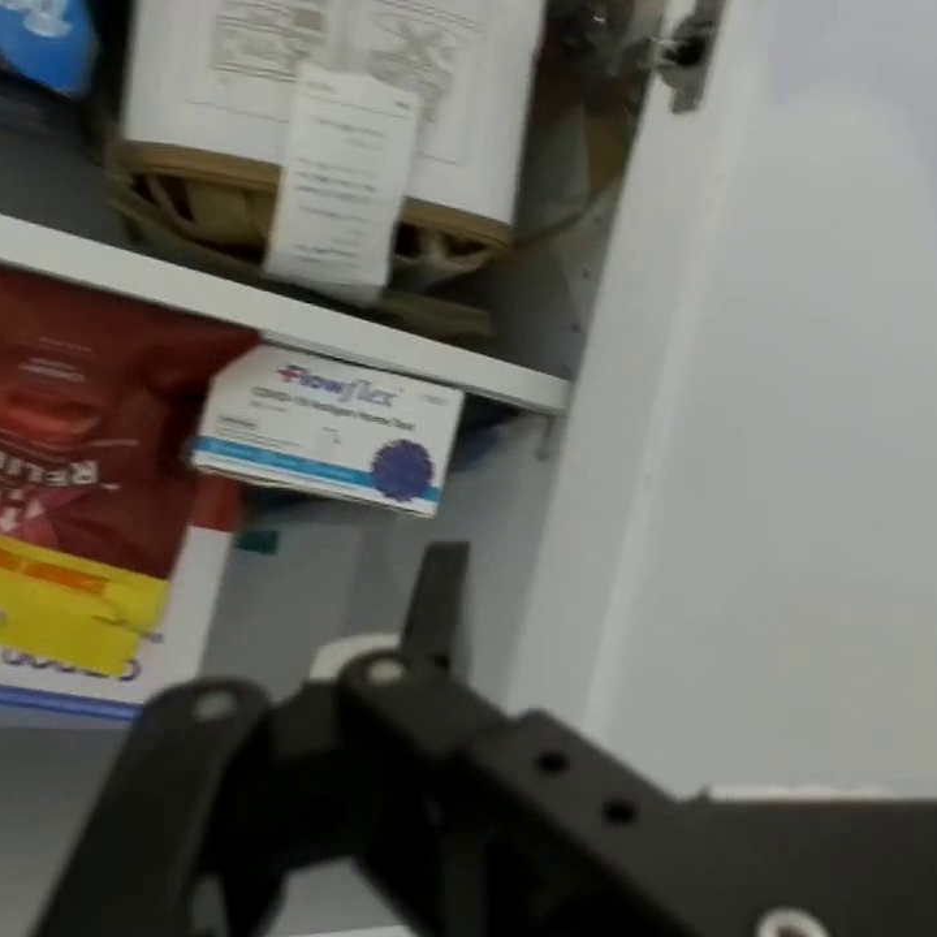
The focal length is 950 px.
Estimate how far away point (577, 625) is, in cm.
43.9
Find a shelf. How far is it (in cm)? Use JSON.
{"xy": [134, 276], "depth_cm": 37.6}
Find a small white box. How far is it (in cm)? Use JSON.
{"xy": [331, 431], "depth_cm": 44.7}
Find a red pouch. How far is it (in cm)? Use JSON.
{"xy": [26, 422], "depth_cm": 39.7}
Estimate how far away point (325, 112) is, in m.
0.41
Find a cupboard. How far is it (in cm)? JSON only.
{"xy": [501, 547], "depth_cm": 51.8}
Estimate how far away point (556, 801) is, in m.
0.09
